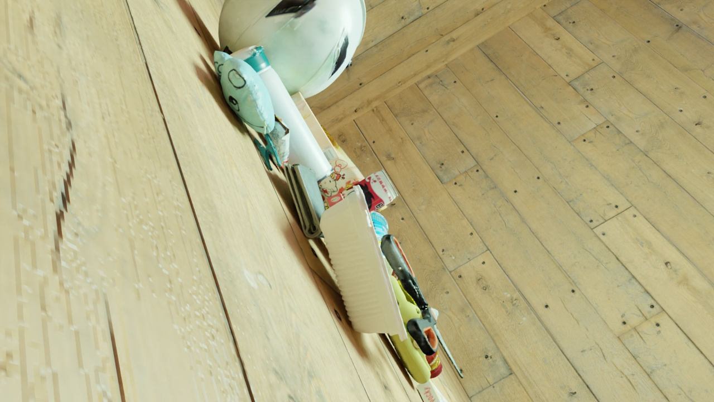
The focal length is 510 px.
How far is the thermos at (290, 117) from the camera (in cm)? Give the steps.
Opposite edges: (243, 48), (320, 181)
Actual size across the view ≈ 23.2 cm
Size in the image = sqrt((320 - 243)^2 + (181 - 48)^2) = 154 px
Depth = focal length * actual size / size in the image = 510 * 23.2 / 154 = 76.8 cm
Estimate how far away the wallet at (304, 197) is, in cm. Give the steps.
Opposite edges: (296, 164), (320, 237)
Actual size across the view ≈ 10.5 cm
Size in the image = sqrt((320 - 296)^2 + (237 - 164)^2) = 77 px
Depth = focal length * actual size / size in the image = 510 * 10.5 / 77 = 69.5 cm
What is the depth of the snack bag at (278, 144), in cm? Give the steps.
Opposite edges: (281, 119), (281, 165)
Actual size across the view ≈ 6.4 cm
Size in the image = 165 - 119 = 46 px
Depth = focal length * actual size / size in the image = 510 * 6.4 / 46 = 71.0 cm
